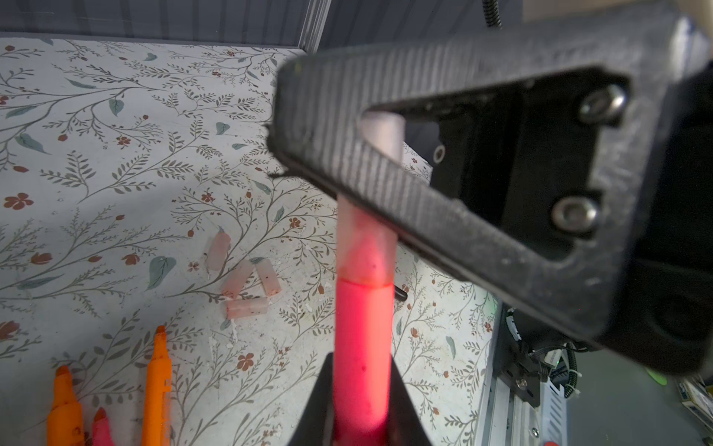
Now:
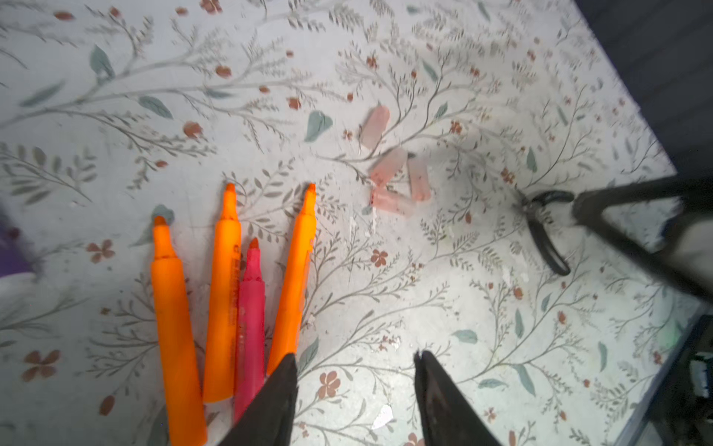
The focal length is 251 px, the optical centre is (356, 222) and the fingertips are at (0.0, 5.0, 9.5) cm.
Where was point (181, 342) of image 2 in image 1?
out of view
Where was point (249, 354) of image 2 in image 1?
out of view
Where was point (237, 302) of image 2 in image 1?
out of view
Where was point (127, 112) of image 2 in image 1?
out of view
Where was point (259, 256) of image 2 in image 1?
[108, 425]
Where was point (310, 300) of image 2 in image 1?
[178, 438]
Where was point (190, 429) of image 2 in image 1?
out of view
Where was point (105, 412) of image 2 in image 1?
out of view
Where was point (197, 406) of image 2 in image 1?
out of view
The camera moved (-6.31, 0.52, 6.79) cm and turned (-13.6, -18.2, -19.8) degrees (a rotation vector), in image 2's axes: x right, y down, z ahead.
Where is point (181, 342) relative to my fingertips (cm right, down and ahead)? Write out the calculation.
Same point in image 1: out of view, so can't triangulate
Depth by eye ≈ 13.0 cm
Right of the camera ≈ -9.1 cm
Down from the camera ≈ 5.9 cm
From the fingertips = (right, down, depth) − fingertips = (-9.1, 5.9, 13.0) − (0.0, 5.0, 9.5) = (-9.1, 0.9, 3.5) cm
Would the fingertips close on that exact spot? no
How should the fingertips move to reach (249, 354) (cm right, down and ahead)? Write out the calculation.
Same point in image 1: out of view, so can't triangulate
Depth by eye ≈ 13.8 cm
Right of the camera ≈ -5.9 cm
Down from the camera ≈ 6.8 cm
From the fingertips = (right, down, depth) − fingertips = (-5.9, 6.8, 13.8) − (0.0, 5.0, 9.5) = (-5.9, 1.8, 4.3) cm
Would the fingertips close on that exact spot? no
